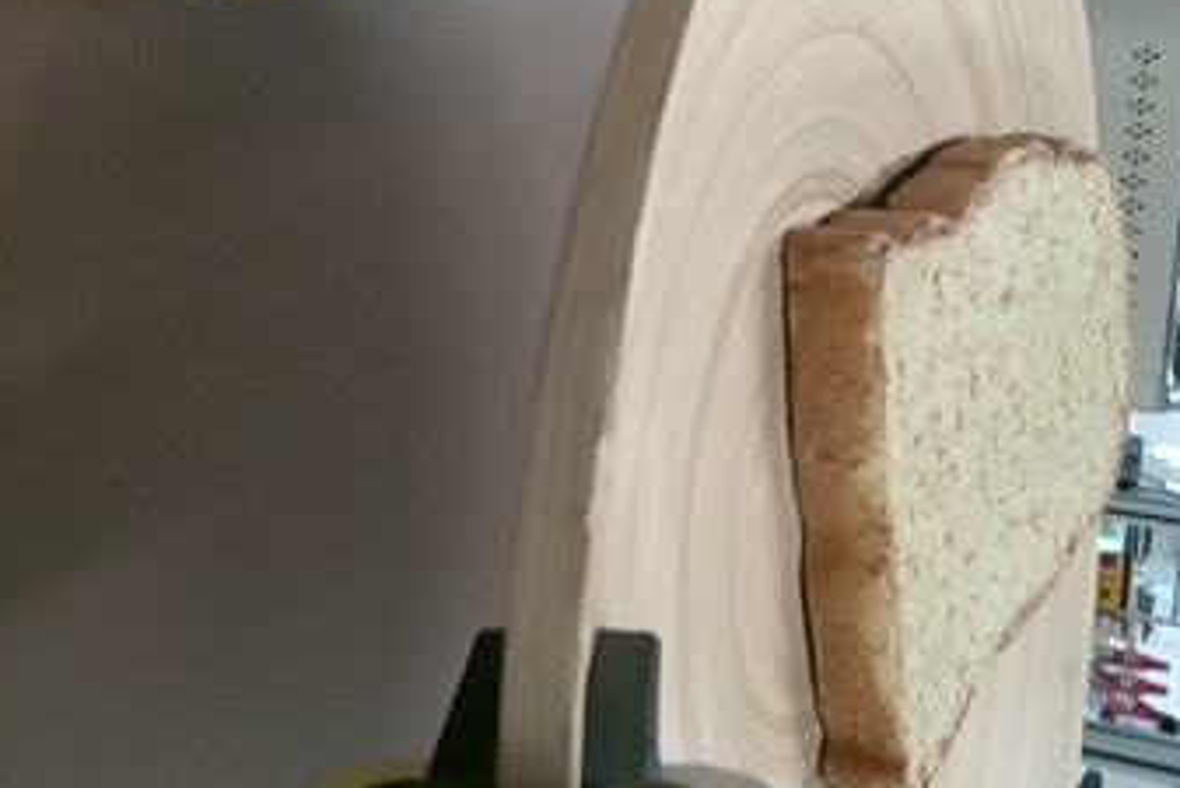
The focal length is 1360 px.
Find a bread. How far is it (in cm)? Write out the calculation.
Location: (957, 306)
Edge pixels: (950, 143), (971, 700)
Apparent span = √((971 - 950)² + (700 - 143)²) = 557 px
Real span ≈ 10.5 cm
Depth = focal length × real span / apparent span = 1360 × 10.5 / 557 = 25.6 cm
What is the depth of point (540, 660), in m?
0.119
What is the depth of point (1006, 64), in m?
0.287
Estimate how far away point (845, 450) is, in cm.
22.1
